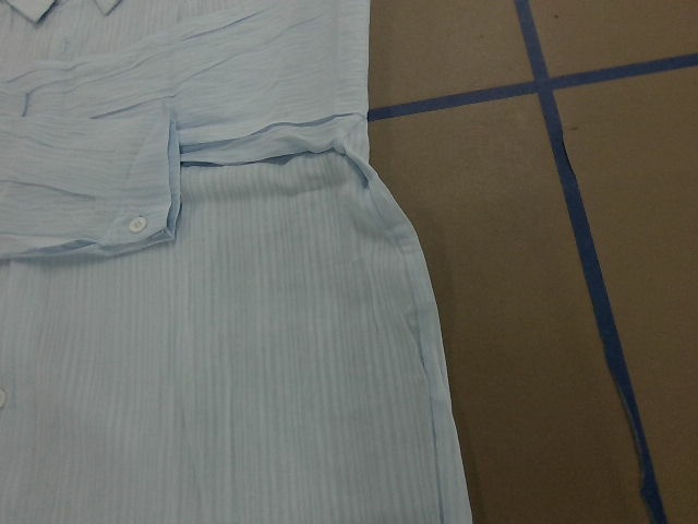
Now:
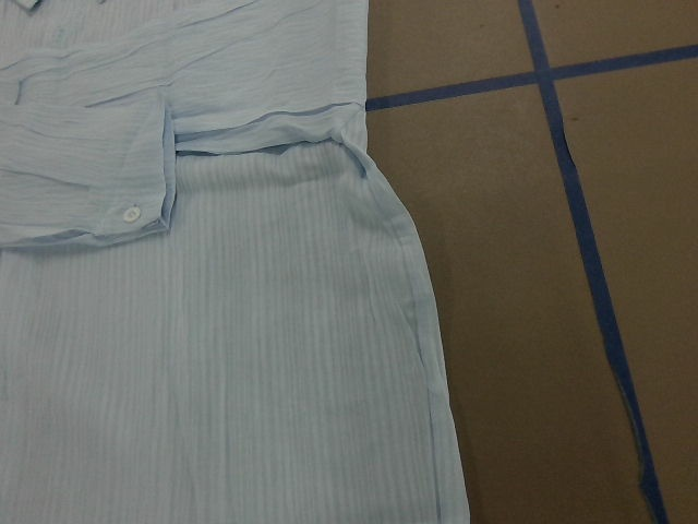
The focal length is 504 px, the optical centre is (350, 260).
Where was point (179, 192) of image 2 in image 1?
[184, 203]
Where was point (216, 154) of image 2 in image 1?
[220, 165]
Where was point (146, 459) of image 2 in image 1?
[153, 466]
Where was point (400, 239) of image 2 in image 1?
[402, 248]
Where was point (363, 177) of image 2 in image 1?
[365, 187]
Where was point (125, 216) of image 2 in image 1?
[132, 226]
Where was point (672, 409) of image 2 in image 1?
[672, 416]
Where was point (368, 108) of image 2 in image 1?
[369, 118]
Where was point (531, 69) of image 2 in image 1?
[531, 79]
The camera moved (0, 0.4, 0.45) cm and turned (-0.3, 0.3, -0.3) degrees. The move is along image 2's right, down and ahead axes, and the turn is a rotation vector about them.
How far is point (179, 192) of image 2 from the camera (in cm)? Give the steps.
Match in image 1: (184, 203)
Lens distortion: small
Corrected for the turn = (184, 203) rotated by (0.3, -0.3, 0.3) degrees = (181, 199)
Disparity in y = 199 - 192 = 7 px, too small to triangulate
Depth: about 35.5 cm
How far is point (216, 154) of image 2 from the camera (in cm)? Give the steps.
Match in image 1: (220, 165)
Lens distortion: small
Corrected for the turn = (220, 165) rotated by (0.3, -0.3, 0.3) degrees = (218, 161)
Disparity in y = 161 - 154 = 7 px, too small to triangulate
Depth: about 36.0 cm
